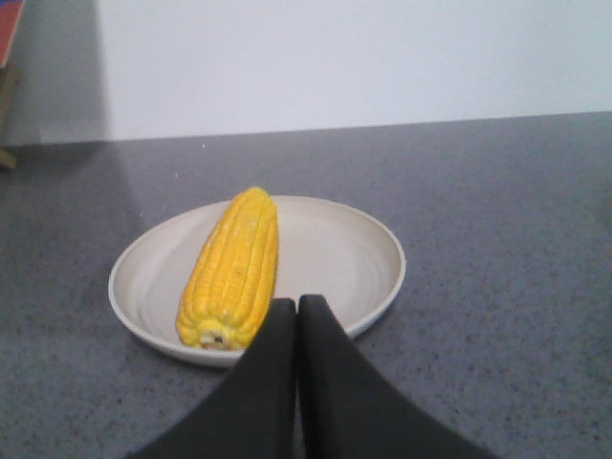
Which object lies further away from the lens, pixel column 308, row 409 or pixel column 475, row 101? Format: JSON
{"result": "pixel column 475, row 101"}
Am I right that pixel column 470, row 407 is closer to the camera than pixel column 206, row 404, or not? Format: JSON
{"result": false}
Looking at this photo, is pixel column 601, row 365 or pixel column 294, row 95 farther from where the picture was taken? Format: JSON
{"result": "pixel column 294, row 95"}
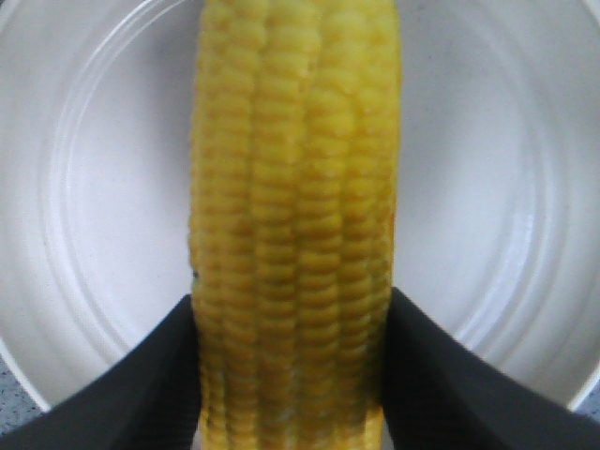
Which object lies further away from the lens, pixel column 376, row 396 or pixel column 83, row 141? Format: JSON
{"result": "pixel column 83, row 141"}
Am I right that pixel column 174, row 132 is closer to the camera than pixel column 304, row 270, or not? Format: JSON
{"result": false}
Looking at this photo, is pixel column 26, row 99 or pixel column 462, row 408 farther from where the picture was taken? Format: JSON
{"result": "pixel column 26, row 99"}
